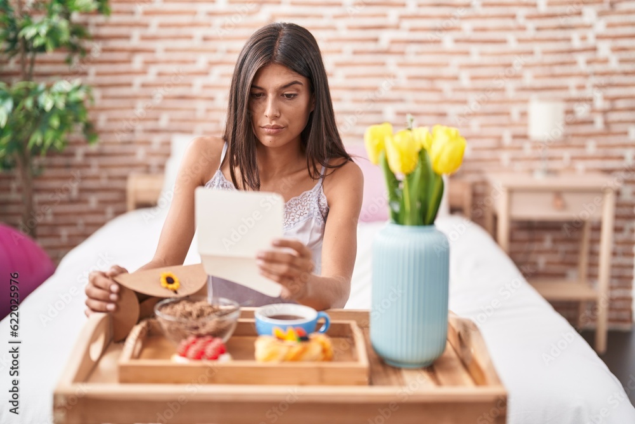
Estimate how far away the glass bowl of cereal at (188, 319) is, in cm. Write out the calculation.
Opposite edges: (154, 314), (240, 310)
True span ≈ 13.5 cm
Span in pixels = √((240 - 154)² + (314 - 310)²) = 86 px
Focal length ≈ 630 px
Distance = focal length × true span / span in pixels = 630 × 13.5 / 86 = 98.9 cm
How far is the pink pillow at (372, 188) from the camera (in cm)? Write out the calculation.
Opposite edges: (361, 144), (376, 222)
True span ≈ 36.3 cm
Span in pixels = √((376 - 361)² + (222 - 144)²) = 79 px
Distance = focal length × true span / span in pixels = 630 × 36.3 / 79 = 289.5 cm
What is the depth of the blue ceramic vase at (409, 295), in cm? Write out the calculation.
Opposite edges: (413, 225), (407, 368)
True span ≈ 21.9 cm
Span in pixels = √((413 - 407)² + (368 - 225)²) = 143 px
Distance = focal length × true span / span in pixels = 630 × 21.9 / 143 = 96.5 cm
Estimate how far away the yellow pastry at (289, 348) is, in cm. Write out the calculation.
Opposite edges: (254, 348), (333, 348)
True span ≈ 11.5 cm
Span in pixels = 333 - 254 = 79 px
Distance = focal length × true span / span in pixels = 630 × 11.5 / 79 = 91.7 cm
